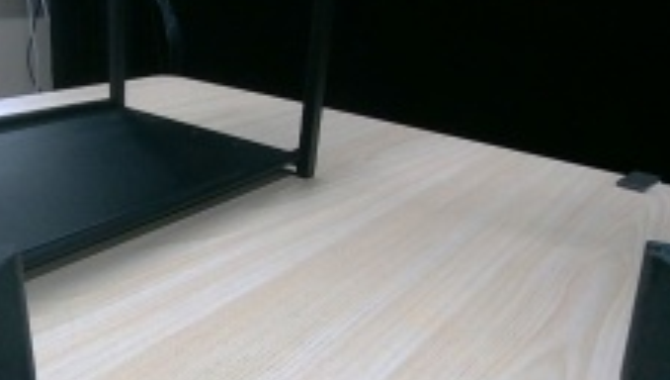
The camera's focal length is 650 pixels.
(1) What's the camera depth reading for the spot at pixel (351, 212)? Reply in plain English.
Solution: About 0.412 metres.
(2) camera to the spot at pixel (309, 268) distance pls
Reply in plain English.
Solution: Roughly 0.332 metres.
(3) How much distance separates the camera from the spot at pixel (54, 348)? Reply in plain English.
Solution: 0.238 metres or so.
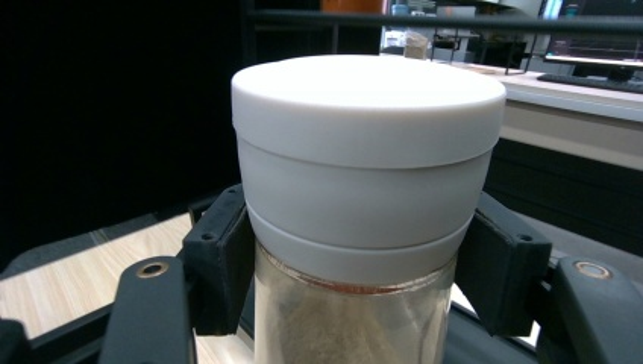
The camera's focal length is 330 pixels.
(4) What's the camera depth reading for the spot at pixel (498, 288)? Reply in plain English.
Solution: About 0.072 metres.
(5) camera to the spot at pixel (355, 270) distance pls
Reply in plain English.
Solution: Roughly 0.059 metres.
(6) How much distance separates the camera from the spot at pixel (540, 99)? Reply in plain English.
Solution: 1.288 metres or so.
